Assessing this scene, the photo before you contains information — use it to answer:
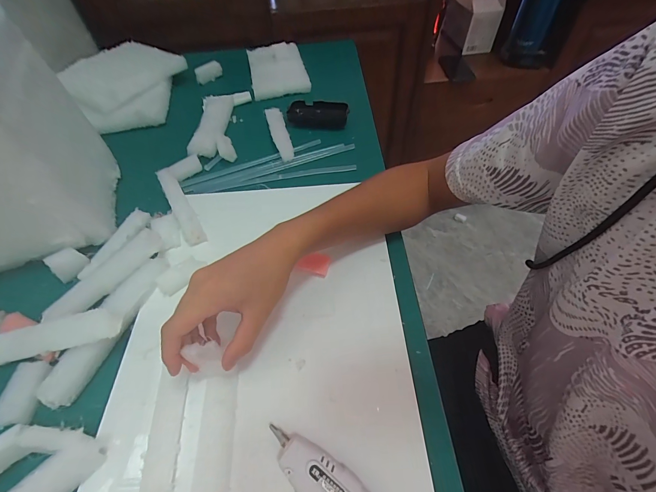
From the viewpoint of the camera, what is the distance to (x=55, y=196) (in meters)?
0.37

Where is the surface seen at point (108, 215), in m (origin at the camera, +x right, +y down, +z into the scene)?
(-0.311, -0.043, 0.445)

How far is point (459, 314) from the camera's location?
1.12 metres

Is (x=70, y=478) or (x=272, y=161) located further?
(x=272, y=161)

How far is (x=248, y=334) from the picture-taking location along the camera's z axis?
27.9cm

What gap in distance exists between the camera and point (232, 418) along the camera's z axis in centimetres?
29.1

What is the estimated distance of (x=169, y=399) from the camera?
301 mm

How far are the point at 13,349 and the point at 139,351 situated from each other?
0.13 m

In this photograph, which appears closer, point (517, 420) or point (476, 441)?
point (517, 420)

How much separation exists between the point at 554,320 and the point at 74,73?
87.4cm

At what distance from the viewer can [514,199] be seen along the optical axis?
0.993 feet

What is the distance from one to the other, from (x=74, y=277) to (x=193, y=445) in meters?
0.27

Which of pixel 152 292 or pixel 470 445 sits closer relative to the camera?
pixel 152 292

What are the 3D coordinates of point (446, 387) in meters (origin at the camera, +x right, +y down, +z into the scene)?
(0.190, 0.225, 0.500)

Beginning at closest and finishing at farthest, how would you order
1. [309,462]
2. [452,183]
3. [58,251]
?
[309,462], [452,183], [58,251]

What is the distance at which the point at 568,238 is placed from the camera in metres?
0.27

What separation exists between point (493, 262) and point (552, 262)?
1.07 m

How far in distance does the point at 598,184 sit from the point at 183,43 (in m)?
0.98

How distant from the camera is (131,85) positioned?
61.6 centimetres

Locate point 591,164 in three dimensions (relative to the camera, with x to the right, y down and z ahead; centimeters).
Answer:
(18.7, -5.8, 22.3)

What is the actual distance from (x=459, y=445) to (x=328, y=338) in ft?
0.98

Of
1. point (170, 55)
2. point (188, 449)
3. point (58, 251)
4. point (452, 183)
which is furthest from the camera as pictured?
point (170, 55)

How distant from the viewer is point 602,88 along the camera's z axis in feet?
0.68
